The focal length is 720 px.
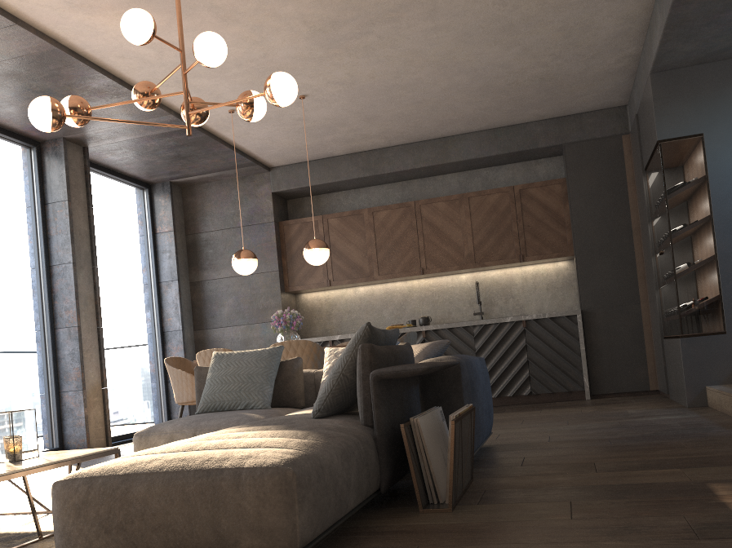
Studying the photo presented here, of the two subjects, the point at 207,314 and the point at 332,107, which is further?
the point at 207,314

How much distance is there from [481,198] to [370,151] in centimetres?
141

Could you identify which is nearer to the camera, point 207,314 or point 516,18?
point 516,18

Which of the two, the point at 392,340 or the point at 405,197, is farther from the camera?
the point at 405,197

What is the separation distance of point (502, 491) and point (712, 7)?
3.77 metres

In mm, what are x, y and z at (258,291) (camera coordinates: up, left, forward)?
(-215, 1300, 8706)

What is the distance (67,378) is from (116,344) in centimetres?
108

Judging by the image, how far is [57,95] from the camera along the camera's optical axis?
600 centimetres

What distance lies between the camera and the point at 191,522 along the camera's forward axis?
209 cm

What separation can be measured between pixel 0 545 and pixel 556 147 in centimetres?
678

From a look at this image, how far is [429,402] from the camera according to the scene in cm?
369

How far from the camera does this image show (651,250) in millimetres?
6900

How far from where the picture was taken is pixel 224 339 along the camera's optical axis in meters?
8.77

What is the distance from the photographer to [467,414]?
3102 millimetres

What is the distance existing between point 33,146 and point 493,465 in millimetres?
5432

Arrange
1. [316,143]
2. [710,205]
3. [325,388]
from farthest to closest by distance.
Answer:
[316,143] > [710,205] > [325,388]

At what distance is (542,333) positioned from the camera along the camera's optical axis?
25.3 ft

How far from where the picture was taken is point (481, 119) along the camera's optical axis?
25.5ft

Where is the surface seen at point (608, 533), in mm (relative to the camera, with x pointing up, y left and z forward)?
(-815, -762, 2207)

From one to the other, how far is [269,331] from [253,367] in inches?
158

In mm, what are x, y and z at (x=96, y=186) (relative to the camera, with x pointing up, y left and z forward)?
(938, 2899, 7852)

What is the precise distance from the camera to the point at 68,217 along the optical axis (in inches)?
270

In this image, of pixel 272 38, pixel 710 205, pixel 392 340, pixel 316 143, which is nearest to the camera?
pixel 392 340
